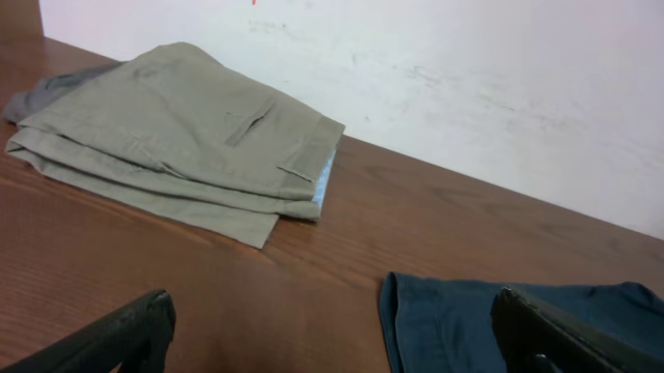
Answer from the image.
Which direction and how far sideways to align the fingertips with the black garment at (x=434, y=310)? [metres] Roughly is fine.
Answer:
right: 0.09 m
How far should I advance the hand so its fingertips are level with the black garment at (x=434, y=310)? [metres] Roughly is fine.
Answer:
0.16 m
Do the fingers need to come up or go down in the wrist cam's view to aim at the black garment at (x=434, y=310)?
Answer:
down
